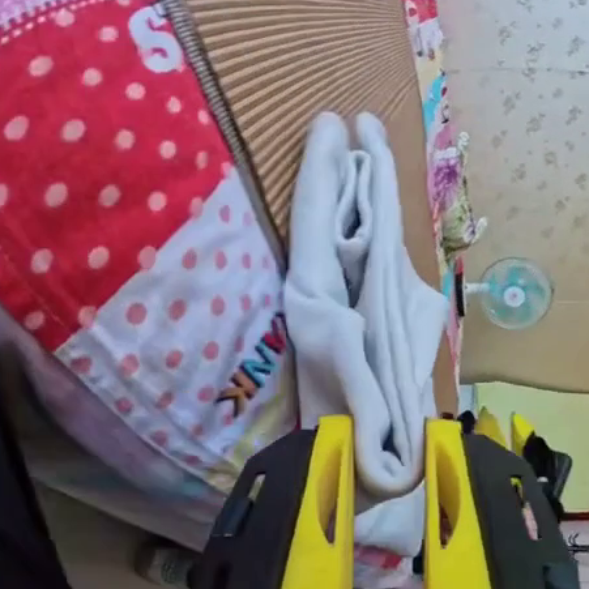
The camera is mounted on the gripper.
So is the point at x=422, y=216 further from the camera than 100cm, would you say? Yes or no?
no
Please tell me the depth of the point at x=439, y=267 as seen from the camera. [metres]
1.13m
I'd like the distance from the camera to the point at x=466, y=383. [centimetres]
238cm
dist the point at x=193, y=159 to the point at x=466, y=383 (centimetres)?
263cm
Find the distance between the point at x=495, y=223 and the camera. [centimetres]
168cm
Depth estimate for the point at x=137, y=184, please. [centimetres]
15cm
